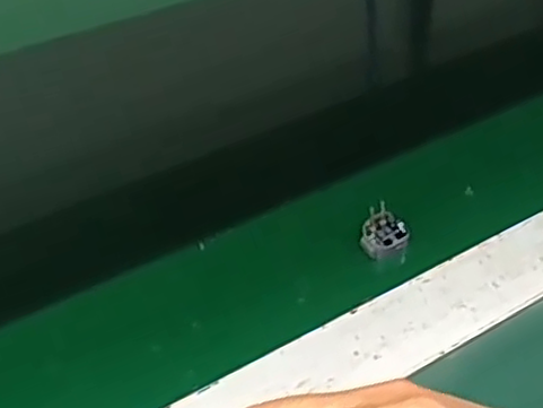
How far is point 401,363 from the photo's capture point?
40.2 cm

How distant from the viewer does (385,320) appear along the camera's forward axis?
421mm

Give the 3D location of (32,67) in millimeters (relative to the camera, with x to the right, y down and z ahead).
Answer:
(-186, -111, 693)

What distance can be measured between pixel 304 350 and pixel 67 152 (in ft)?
1.274

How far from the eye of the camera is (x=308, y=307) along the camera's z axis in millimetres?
445

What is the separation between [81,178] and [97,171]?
0.015m

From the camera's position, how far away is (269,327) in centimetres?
43.7

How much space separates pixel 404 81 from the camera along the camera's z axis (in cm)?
81.9

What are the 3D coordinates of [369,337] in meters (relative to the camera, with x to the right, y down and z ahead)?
(0.054, 0.072, 0.416)

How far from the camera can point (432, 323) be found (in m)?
0.416

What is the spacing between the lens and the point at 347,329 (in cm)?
41.9

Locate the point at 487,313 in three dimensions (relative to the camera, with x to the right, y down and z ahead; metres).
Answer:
(0.120, 0.062, 0.416)

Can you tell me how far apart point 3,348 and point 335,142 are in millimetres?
425

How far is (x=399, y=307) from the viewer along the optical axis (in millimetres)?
425

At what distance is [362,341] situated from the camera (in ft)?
1.358
